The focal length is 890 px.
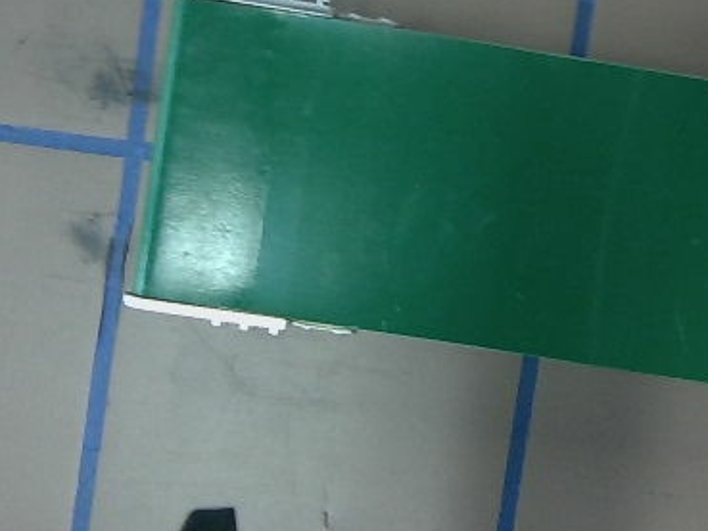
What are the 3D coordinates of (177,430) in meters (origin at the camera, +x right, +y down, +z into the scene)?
(-0.100, 0.094, 0.526)

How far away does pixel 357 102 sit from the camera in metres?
0.433

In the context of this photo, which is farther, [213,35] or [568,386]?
[568,386]

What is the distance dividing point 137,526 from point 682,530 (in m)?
0.314

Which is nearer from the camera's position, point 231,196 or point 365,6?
point 231,196

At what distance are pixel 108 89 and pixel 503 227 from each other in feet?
0.788

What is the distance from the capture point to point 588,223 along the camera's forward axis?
0.431 metres

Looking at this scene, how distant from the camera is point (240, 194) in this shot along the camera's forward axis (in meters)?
0.441

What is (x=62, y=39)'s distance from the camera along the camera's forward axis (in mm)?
510

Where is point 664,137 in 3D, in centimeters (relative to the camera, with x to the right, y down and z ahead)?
(15.4, -6.3, 42.5)

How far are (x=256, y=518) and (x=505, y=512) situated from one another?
0.143 metres

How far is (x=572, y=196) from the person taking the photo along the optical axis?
16.95 inches

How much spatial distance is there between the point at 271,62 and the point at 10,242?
19.6cm

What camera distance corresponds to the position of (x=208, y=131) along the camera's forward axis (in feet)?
1.444

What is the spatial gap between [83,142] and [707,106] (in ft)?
1.114

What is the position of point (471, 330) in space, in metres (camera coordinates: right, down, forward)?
(0.058, 0.032, 0.437)

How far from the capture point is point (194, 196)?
1.452 feet

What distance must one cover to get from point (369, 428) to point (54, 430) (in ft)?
0.587

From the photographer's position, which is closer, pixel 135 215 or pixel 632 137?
pixel 632 137

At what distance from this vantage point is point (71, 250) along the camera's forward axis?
20.50 inches

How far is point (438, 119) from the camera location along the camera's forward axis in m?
0.431
